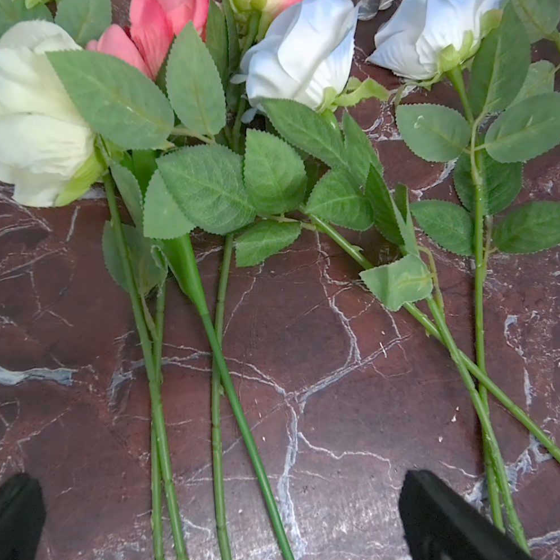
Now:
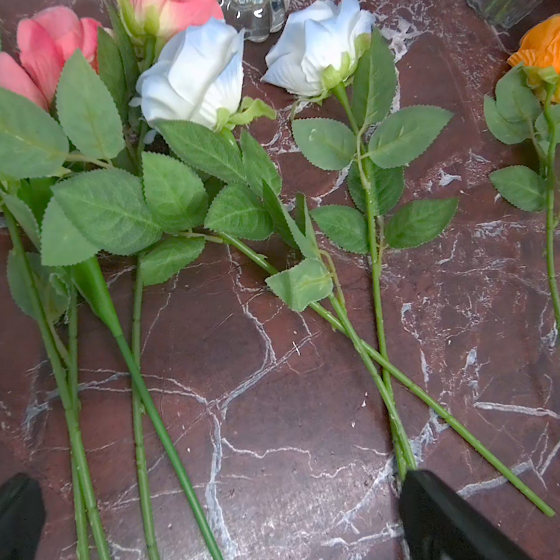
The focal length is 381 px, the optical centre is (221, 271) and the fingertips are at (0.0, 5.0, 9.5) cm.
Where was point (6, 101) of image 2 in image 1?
[120, 72]
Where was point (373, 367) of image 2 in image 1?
[470, 381]
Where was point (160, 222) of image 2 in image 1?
[255, 203]
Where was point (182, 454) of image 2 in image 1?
[258, 442]
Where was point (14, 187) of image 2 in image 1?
[117, 158]
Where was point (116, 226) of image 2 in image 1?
[213, 204]
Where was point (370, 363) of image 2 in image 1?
[466, 376]
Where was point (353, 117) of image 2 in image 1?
[469, 104]
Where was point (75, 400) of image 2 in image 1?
[158, 373]
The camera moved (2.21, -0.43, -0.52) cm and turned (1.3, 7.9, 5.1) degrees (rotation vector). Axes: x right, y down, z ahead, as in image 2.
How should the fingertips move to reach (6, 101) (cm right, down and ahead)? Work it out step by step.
In image 1: (120, 72)
Lens distortion: small
Corrected for the turn = (120, 72) rotated by (-1.3, -7.9, -5.1) degrees = (45, 86)
Parallax in x = 45 - 6 = 39 px
Pixels from centre = 45 - 221 = -176 px
Depth = (focal length · move right - pixels from centre · move ahead) / parallax = (381 · 2.21 - (-176) · (-0.52)) / 39 = (842.01 - 91.52) / 39 = 750.49 / 39 = 19.2 cm
Right of the camera ≈ -10.9 cm
Down from the camera ≈ -8.1 cm
Offset = (right, down, depth) - fingertips = (-10.9, -8.1, 19.2) - (0.0, 5.0, 9.5) = (-10.9, -13.1, 9.7) cm
Would closing now pinch that exact spot? no
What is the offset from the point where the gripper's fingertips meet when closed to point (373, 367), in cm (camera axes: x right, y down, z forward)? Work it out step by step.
In image 1: (470, 381)
Lens distortion: small
Corrected for the turn = (470, 381) rotated by (-1.3, -7.9, -5.1) degrees = (410, 363)
Parallax in x = 410 - 373 = 37 px
Pixels from centre = 410 - 221 = 189 px
Depth = (focal length · move right - pixels from centre · move ahead) / parallax = (381 · 2.21 - 189 · (-0.52)) / 37 = (842.01 - (-98.28)) / 37 = 940.29 / 37 = 25.4 cm
Right of the camera ≈ 10.2 cm
Down from the camera ≈ 6.0 cm
Offset = (right, down, depth) - fingertips = (10.2, 6.0, 25.4) - (0.0, 5.0, 9.5) = (10.2, 1.0, 15.9) cm
Would closing now pinch that exact spot? no
